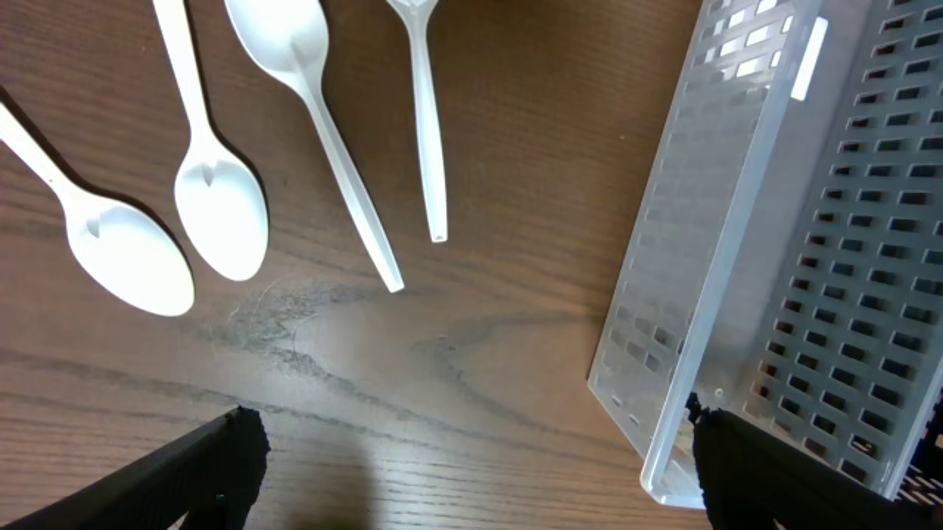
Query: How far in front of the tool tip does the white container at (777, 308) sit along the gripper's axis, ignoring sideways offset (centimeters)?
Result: 17.7 cm
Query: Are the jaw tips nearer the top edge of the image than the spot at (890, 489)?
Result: Yes
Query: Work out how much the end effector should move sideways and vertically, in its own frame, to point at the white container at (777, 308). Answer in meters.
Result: Right: 0.184 m, down: 0.078 m
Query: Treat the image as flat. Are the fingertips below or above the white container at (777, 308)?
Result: Below
